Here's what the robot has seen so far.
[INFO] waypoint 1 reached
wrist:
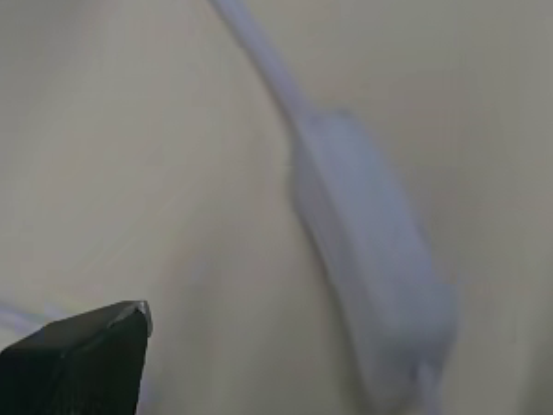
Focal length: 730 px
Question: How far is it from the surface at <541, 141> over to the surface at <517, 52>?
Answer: The distance is about 3 cm.

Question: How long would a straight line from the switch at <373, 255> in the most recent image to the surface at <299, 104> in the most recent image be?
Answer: Around 5 cm, point to point.

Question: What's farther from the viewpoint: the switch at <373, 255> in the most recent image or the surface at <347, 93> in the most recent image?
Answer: Looks like the surface at <347, 93> in the most recent image.

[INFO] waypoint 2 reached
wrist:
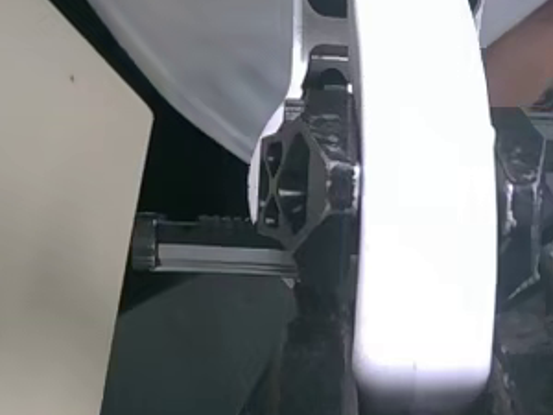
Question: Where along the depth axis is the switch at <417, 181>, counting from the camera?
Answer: The switch at <417, 181> sits about 8 cm away.

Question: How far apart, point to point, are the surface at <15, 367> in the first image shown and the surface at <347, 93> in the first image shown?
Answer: It's about 12 cm.

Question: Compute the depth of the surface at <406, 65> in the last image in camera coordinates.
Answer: That's 8 cm.

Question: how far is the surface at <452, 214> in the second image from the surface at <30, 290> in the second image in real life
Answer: roughly 31 cm

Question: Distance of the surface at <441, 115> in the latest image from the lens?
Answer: Looks like 8 cm.

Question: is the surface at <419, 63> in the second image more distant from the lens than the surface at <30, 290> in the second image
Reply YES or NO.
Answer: NO

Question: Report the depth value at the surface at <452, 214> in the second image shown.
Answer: Its depth is about 7 cm.

